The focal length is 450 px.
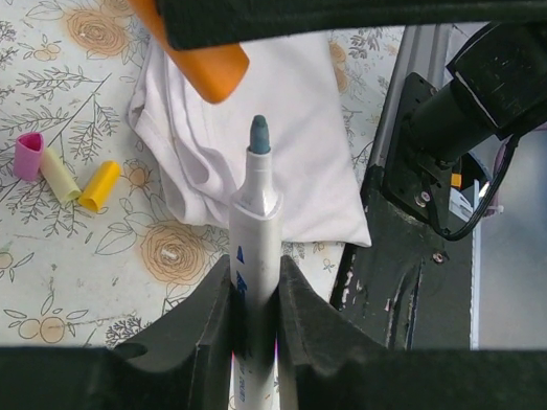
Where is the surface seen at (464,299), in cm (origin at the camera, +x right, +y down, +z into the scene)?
(15.8, 7.8, 37.5)

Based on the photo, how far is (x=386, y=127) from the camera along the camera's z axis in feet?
1.441

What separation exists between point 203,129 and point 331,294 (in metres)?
0.142

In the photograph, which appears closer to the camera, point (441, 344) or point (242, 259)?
point (242, 259)

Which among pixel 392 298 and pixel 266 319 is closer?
pixel 266 319

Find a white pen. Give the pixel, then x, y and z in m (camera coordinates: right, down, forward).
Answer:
(256,225), at (-0.004, 0.004, 0.098)

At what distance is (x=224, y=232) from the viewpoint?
290mm

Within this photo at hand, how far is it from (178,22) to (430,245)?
35.3 cm

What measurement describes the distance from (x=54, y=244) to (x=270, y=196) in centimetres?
17.8

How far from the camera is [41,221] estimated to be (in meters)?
0.234

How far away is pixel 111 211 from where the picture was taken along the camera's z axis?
25.7 centimetres

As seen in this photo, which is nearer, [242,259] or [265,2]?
[265,2]

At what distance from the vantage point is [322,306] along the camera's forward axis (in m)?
0.098

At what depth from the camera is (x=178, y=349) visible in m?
0.073

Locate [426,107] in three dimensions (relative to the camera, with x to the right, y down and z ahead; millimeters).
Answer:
(143, -92, 426)

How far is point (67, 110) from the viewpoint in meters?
0.273

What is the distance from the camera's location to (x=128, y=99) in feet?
0.985

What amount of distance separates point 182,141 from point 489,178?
1.218 ft
